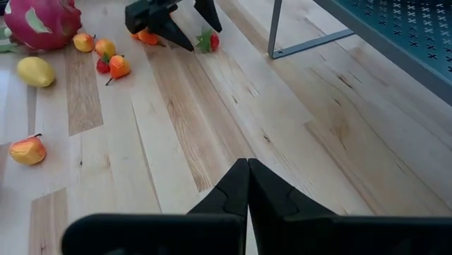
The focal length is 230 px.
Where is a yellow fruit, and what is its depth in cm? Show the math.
Position in the image: (35, 70)
Endpoints: (25, 82), (46, 61)
Span in the image = sqrt((46 - 25)^2 + (82 - 61)^2) = 30 px
Actual span: about 4.2 cm
Distance = focal length * actual span / span in the image = 230 * 4.2 / 30 = 32.2 cm
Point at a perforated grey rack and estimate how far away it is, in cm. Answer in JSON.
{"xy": [404, 27], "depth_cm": 18.4}
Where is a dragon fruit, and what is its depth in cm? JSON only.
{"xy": [43, 23], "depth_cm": 36.1}
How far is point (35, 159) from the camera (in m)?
0.274
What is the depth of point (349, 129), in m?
0.292
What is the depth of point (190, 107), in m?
0.325
